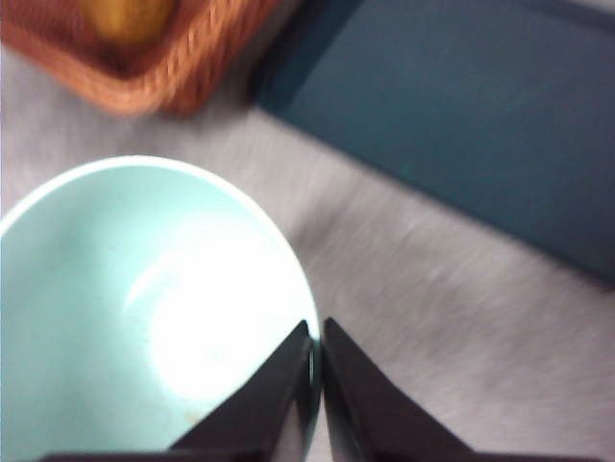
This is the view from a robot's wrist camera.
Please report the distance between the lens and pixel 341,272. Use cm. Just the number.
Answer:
25
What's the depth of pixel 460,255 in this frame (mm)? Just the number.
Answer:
243
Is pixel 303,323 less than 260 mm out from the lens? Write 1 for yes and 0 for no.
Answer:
1
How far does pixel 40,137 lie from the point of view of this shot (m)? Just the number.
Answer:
0.33
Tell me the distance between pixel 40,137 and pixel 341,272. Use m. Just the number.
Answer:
0.25
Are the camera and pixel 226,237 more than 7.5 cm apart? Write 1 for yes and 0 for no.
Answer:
1
